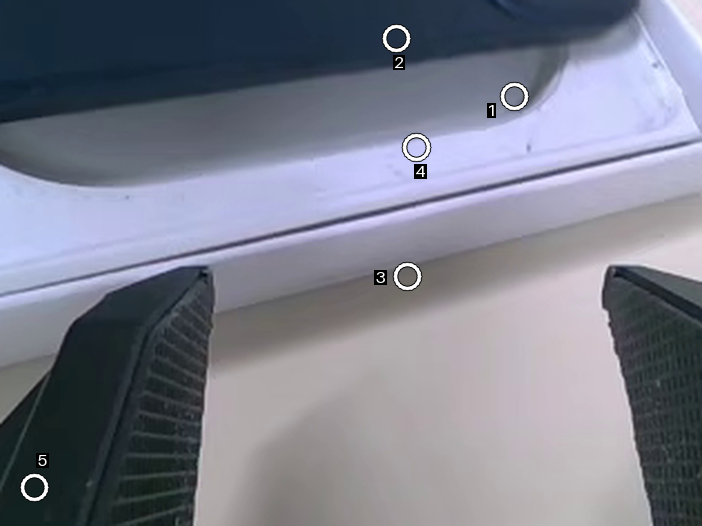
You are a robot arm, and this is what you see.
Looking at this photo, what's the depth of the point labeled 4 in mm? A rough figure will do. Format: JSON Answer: {"result_mm": 159}
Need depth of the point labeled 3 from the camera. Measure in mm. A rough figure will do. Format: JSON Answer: {"result_mm": 162}
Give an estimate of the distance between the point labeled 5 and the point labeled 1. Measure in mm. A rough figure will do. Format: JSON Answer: {"result_mm": 138}
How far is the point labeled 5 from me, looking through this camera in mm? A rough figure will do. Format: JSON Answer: {"result_mm": 63}
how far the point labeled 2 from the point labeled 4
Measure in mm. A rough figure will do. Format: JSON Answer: {"result_mm": 20}
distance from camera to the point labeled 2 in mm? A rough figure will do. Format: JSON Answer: {"result_mm": 153}
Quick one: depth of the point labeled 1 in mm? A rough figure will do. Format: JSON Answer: {"result_mm": 179}
